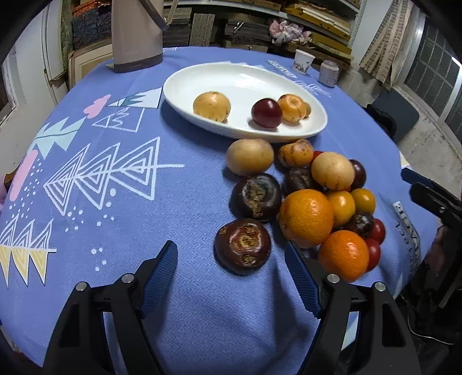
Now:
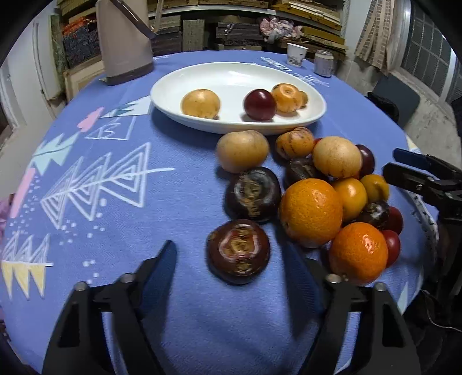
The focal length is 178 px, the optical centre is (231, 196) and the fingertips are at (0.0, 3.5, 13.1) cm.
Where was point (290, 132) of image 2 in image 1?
[293, 144]
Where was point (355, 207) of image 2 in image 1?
[343, 216]
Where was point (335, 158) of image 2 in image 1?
[332, 172]
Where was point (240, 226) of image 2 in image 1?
[248, 225]
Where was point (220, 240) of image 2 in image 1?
[230, 235]
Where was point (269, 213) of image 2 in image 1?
[270, 215]
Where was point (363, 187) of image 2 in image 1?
[352, 199]
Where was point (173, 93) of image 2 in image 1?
[185, 91]
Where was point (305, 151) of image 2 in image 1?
[304, 162]
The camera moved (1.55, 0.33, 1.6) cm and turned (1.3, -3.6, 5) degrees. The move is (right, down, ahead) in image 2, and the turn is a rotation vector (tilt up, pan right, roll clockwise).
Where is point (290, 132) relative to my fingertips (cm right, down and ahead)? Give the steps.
Same point in image 1: (293, 144)
Lens distortion: small
With the camera's turn undone = (293, 144) rotated by (-1.3, 3.6, -5) degrees = (301, 141)
Shift in x = 301 − 290 = 11 px
Pixels from centre = 301 − 231 = 70 px
Depth = (focal length × move right − pixels from centre × move ahead) ÷ shift = (178 × 1.55 − 70 × 1.6) ÷ 11 = (275.9 − 112) ÷ 11 = 163.9 ÷ 11 = 14.9 cm
Right of the camera ≈ 5.4 cm
Down from the camera ≈ -5.8 cm
From the fingertips = (right, down, depth) − fingertips = (5.4, -5.8, 14.9) − (0.0, 3.5, 13.1) = (5.4, -9.3, 1.8) cm
Would the fingertips close on that exact spot? no
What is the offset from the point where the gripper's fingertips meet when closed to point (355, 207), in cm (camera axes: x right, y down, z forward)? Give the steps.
Same point in image 1: (343, 216)
Lens distortion: too large to triangulate
Estimated depth ≈ 11.4 cm
Right of the camera ≈ 9.6 cm
Down from the camera ≈ 0.9 cm
From the fingertips = (right, down, depth) − fingertips = (9.6, 0.9, 11.4) − (0.0, 3.5, 13.1) = (9.6, -2.6, -1.7) cm
Would the fingertips close on that exact spot? no
